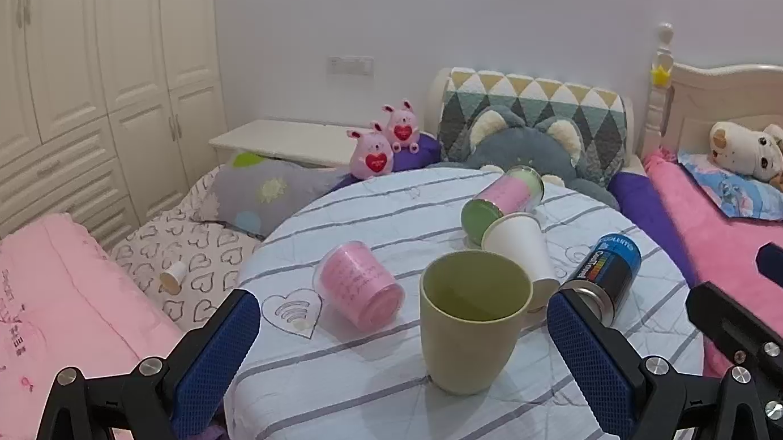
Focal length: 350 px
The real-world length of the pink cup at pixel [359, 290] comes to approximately 8.5 centimetres.
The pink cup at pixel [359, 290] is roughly 6.0 centimetres across.
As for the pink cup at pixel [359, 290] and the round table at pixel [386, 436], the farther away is the pink cup.
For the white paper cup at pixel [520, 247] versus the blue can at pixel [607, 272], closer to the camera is the blue can.
